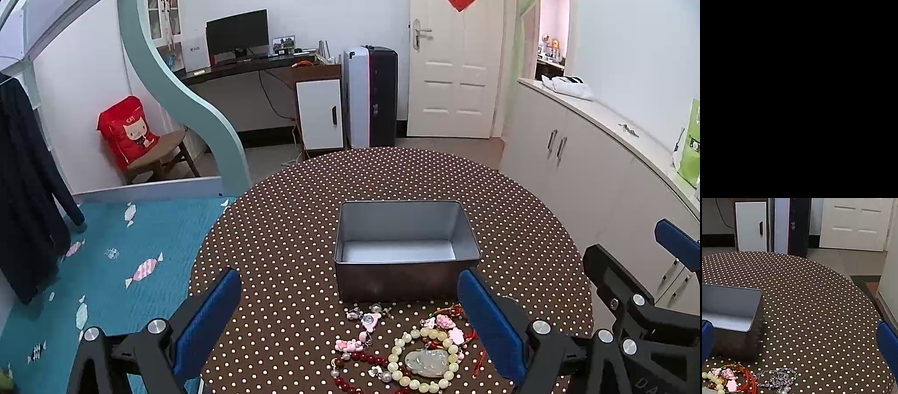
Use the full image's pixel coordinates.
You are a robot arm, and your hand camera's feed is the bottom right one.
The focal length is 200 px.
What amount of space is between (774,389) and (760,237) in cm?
158.7

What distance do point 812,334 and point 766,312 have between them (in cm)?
9.8

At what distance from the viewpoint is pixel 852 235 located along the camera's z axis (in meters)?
2.212

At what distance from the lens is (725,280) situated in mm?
453

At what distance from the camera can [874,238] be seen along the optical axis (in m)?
2.234

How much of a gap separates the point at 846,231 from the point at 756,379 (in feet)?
7.164

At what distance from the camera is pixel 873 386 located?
0.257 metres

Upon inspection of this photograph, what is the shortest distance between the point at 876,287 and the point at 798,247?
828mm

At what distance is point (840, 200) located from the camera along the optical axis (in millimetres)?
1963

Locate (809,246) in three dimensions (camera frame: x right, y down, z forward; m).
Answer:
(0.110, -0.581, 2.336)

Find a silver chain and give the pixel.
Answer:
(777, 379)

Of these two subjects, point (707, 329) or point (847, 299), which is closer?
point (707, 329)

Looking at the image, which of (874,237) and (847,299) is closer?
(847,299)

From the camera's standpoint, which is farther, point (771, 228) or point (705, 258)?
point (771, 228)

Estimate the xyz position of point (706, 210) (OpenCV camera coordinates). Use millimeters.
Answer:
(-1117, -981, 2034)

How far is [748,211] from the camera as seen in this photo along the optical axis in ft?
4.954

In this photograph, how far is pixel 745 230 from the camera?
1.619 meters

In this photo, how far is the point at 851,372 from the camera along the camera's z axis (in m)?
0.279
